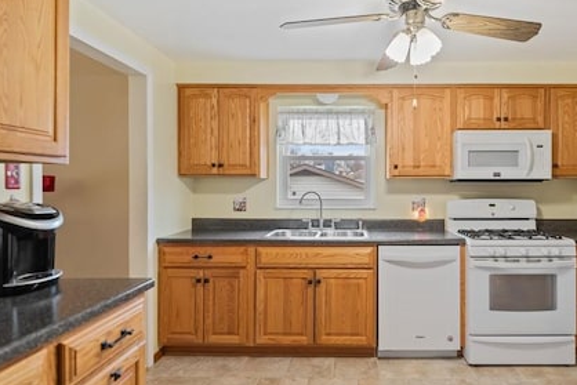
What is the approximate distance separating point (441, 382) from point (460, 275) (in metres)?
0.76

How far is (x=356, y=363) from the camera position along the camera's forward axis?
3.01 m

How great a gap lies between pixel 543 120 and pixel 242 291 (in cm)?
274

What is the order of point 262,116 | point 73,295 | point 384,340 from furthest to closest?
point 262,116, point 384,340, point 73,295

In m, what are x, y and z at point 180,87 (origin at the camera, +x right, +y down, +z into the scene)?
(-0.87, -0.87, 3.61)

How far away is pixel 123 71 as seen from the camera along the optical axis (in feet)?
9.89

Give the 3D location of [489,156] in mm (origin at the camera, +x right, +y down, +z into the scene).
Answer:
(1614, -289, 3194)

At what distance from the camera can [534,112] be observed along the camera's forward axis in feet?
10.5

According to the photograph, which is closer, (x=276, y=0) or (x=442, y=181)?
(x=276, y=0)

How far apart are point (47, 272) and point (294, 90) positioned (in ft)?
7.74

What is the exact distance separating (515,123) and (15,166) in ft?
10.7

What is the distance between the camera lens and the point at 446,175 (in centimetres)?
332

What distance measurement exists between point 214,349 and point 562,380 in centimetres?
245

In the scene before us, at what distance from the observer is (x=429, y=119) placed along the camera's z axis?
11.0 feet

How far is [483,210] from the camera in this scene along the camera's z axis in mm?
3393

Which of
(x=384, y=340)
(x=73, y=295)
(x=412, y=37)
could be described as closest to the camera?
(x=73, y=295)

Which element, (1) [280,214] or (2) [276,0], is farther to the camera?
(1) [280,214]

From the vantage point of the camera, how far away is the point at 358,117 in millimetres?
3703

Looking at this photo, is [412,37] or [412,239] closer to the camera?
[412,37]

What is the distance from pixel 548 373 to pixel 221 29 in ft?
10.5

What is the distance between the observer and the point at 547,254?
2793 millimetres

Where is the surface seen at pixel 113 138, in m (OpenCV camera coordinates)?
(-1.42, -0.45, 3.74)

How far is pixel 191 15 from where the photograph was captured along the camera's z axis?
8.59 ft
